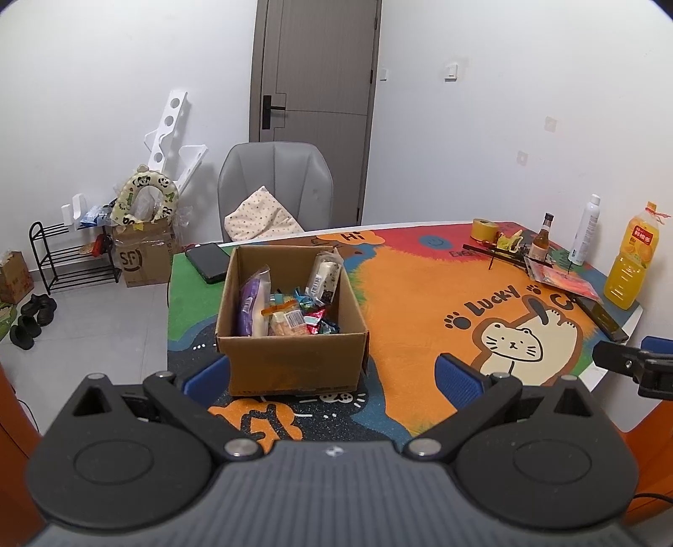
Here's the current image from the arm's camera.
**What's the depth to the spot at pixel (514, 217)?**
It's roughly 1138 millimetres from the lens.

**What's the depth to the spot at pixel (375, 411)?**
It's roughly 344 millimetres from the lens.

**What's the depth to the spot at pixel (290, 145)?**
It's roughly 1256 millimetres from the lens.

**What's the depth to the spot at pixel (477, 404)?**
It's roughly 76 millimetres from the lens.

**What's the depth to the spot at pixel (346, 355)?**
It's roughly 321 millimetres from the lens.

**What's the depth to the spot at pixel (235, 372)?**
It's roughly 311 millimetres from the lens.

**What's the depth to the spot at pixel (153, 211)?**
That's 1594 millimetres.

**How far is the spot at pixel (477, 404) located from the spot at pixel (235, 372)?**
The distance is about 282 millimetres.

